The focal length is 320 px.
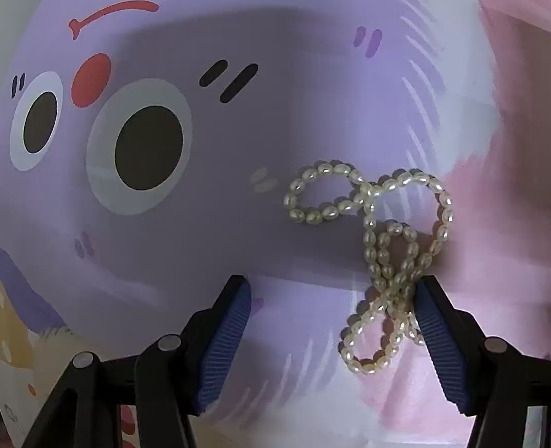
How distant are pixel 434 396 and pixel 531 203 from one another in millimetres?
100

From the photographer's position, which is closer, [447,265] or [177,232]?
[447,265]

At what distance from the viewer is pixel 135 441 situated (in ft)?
0.475

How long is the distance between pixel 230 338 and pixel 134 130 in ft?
0.351

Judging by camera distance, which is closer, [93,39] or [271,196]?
[271,196]

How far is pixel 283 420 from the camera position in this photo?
0.128 m

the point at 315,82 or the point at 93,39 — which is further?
the point at 93,39

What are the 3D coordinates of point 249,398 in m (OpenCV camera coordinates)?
(-0.015, 0.081, 0.131)

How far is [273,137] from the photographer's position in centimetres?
12.8

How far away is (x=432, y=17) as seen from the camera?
11.4 centimetres

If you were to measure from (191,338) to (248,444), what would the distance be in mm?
90

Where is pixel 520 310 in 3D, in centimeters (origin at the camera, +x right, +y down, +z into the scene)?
(10.9, 4.3, 10.8)

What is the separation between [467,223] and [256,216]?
0.088 metres

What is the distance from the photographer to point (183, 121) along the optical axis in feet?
0.445

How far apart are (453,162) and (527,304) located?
3.02 inches

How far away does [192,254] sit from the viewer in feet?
0.442

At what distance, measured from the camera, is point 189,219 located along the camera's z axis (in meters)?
0.135

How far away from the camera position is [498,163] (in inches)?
4.34

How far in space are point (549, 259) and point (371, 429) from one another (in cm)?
11.7

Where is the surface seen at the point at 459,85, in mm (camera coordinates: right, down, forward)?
(80, -62, 113)

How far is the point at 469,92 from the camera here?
0.112 metres
